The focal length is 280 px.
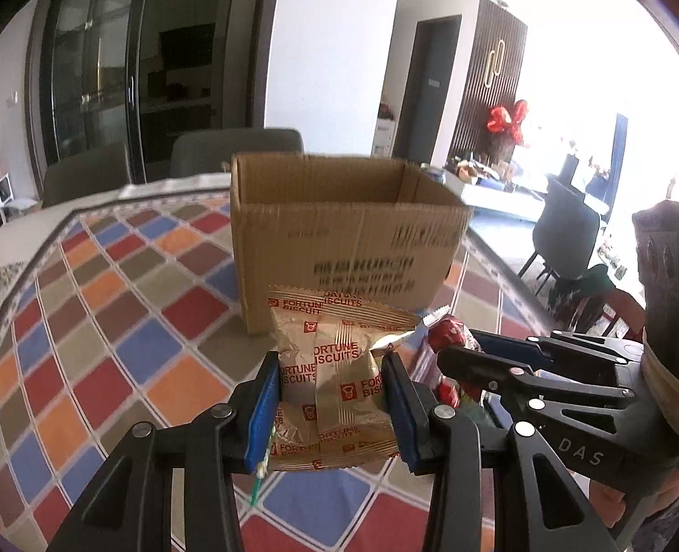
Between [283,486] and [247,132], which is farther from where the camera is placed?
[247,132]

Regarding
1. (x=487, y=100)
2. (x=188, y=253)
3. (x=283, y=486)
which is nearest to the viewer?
(x=283, y=486)

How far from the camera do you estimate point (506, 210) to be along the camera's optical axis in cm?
244.1

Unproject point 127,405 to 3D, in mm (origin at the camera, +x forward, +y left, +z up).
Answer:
(189, 205, -123)

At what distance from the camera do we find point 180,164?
0.613 metres

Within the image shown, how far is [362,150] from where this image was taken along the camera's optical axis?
1464mm

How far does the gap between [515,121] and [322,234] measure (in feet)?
9.773

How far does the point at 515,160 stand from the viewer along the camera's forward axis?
2419 mm

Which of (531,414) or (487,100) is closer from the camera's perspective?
(531,414)

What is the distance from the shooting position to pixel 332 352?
10.2 cm

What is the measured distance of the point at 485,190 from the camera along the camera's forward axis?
2.205 meters

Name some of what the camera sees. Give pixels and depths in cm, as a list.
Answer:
- gold biscuit packet (330, 366): 10.0 cm

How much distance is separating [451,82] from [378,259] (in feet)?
9.215

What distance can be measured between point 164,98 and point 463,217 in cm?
372.1

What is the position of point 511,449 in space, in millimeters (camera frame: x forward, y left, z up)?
(56, -49, -48)

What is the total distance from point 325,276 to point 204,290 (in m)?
0.176

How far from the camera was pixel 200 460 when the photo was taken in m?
0.051

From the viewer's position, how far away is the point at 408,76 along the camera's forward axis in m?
2.761
